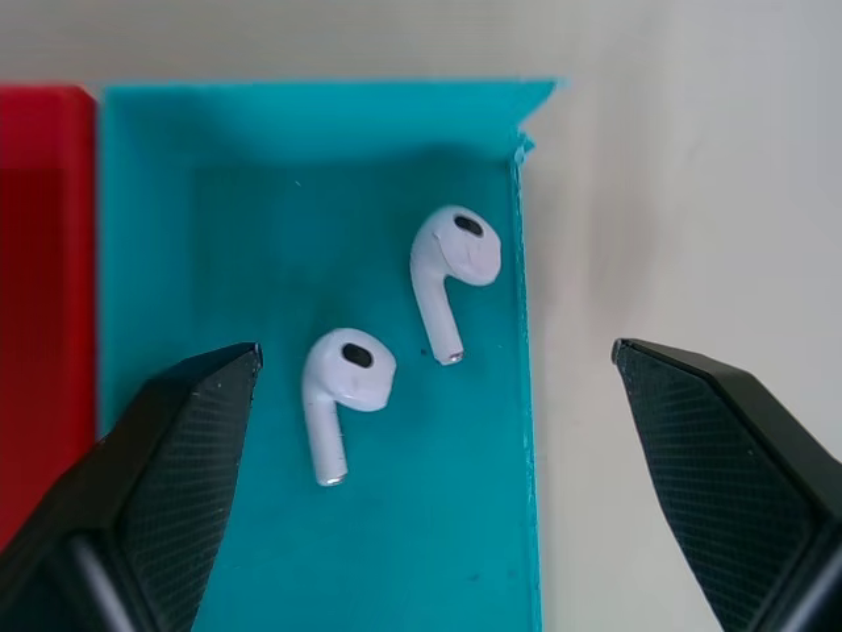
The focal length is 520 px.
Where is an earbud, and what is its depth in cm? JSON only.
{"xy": [349, 369], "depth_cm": 11.8}
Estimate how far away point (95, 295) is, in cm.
9.8
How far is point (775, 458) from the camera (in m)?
0.061
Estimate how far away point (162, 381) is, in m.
0.075
